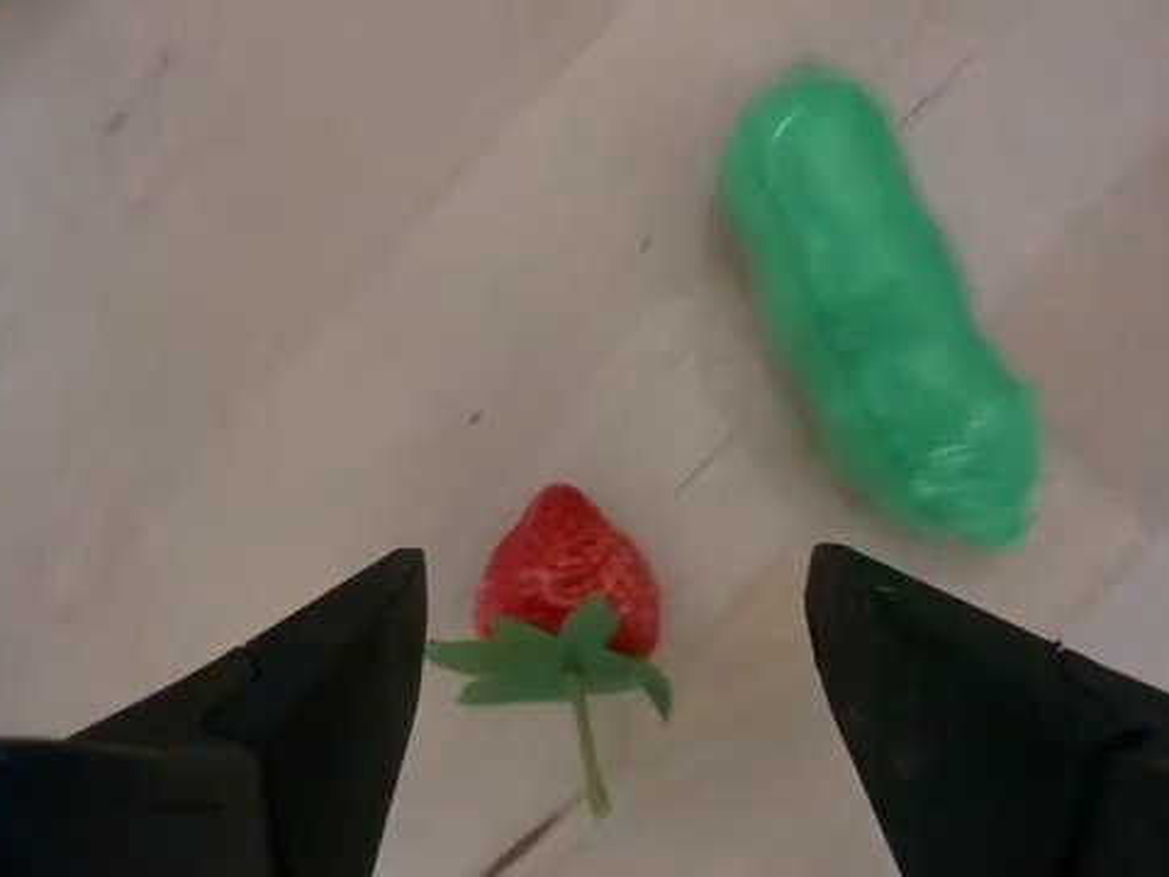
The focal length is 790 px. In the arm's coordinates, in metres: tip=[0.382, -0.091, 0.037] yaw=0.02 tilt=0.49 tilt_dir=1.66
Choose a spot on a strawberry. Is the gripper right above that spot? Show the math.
Strawberry: pixel (566, 566)
Spot straight below the gripper: (594, 580)
Offset right in the image ≈ -0.004 m
Offset up in the image ≈ 0.002 m
Image right, in the arm's axes = (cos(yaw), sin(yaw)) = (cos(0.02), sin(0.02)) = (1.000, 0.020)
Image up, in the arm's axes = (-sin(yaw), cos(yaw)) = (-0.020, 1.000)
Move = offset right × image right + offset up × image up = -0.004 × (1.000, 0.020) + 0.002 × (-0.020, 1.000) = (-0.004, 0.002) m
Target = tip + move = (0.382, -0.091) + (-0.004, 0.002) = (0.378, -0.089) m
Length of the move = √((-0.004)² + 0.002²) = 0.004 m
Lined up (within 0.02 m)? 0.004 < 0.02, so yes
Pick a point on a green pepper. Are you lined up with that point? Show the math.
Green pepper: pixel (873, 305)
Spot straight below the gripper: (594, 580)
Offset right in the image ≈ 0.044 m
Offset up in the image ≈ 0.042 m
Image right, in the arm's axes = (cos(yaw), sin(yaw)) = (cos(0.02), sin(0.02)) = (1.000, 0.020)
Image up, in the arm's axes = (-sin(yaw), cos(yaw)) = (-0.020, 1.000)
Move = offset right × image right + offset up × image up = 0.044 × (1.000, 0.020) + 0.042 × (-0.020, 1.000) = (0.043, 0.043) m
Target = tip + move = (0.382, -0.091) + (0.043, 0.043) = (0.425, -0.048) m
Length of the move = √(0.043² + 0.043²) = 0.061 m
Lined up (within 0.02 m)? 0.061 ≥ 0.02, so no
